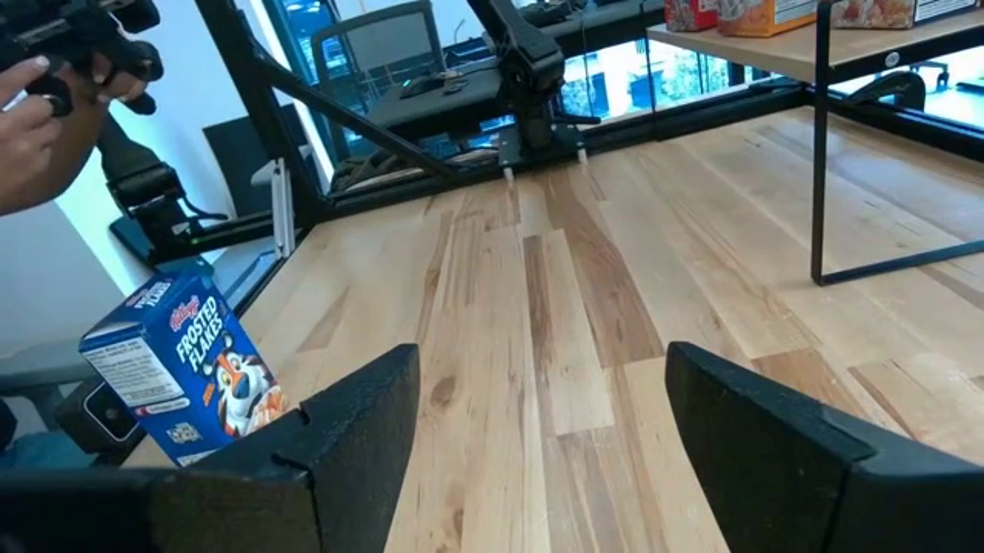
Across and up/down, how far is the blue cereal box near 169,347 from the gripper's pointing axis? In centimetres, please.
It's 20.1cm to the left and 8.2cm down in the gripper's frame.

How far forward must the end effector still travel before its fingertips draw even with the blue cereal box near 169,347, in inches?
It's 6.1in.

